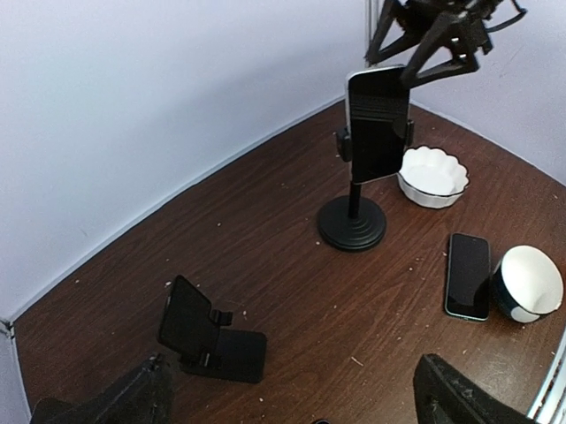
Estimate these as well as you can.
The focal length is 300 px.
### how far away is the surface at 84,387 from the camera in this shot
No need to be exact.
34cm

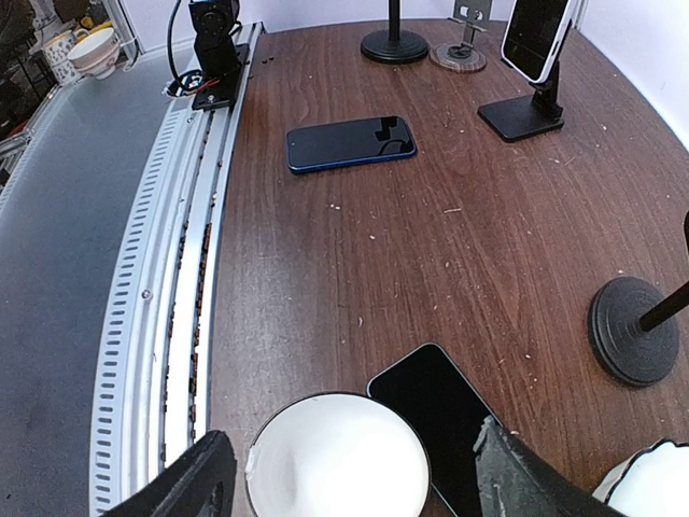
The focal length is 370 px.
### how far away is the bowl at 338,458 from the camera in this shot
No need to be exact.
20cm

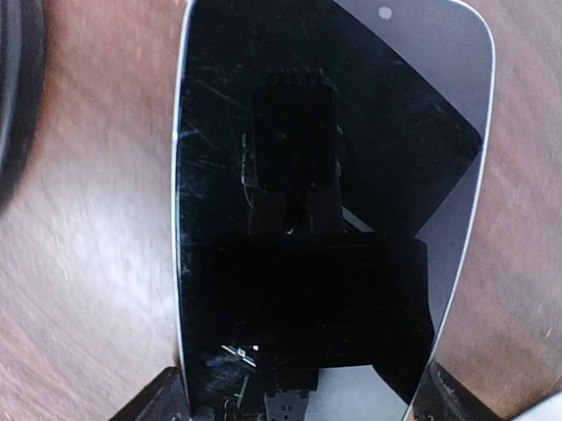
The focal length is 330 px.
### how far away is the dark-screened phone at 321,220 from the camera in this shot
No need to be exact.
8cm

